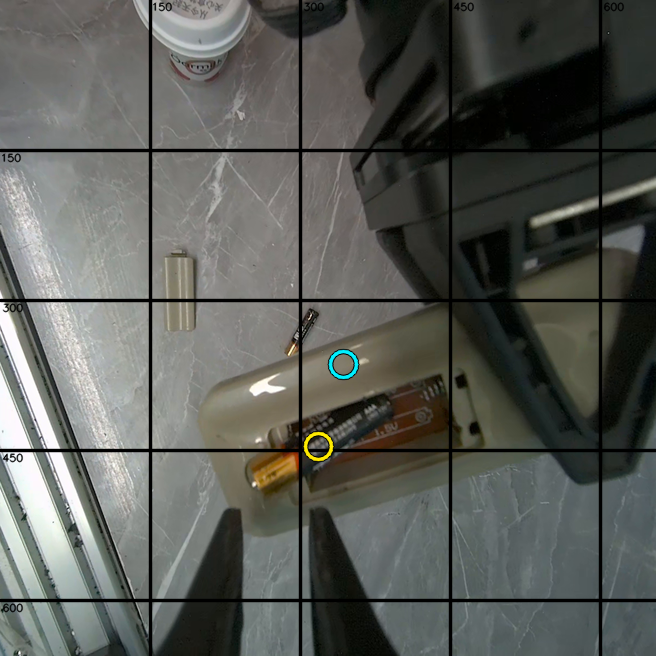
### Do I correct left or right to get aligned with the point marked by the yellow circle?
Right

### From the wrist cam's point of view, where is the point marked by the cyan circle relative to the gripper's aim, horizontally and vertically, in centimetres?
Right 1.8 cm; up 3.0 cm

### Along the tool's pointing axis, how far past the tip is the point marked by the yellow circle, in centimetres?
Approx. 1.2 cm

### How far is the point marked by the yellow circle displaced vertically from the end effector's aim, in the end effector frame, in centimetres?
Up 1.4 cm

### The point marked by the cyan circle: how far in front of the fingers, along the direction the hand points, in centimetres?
Approx. 2.5 cm

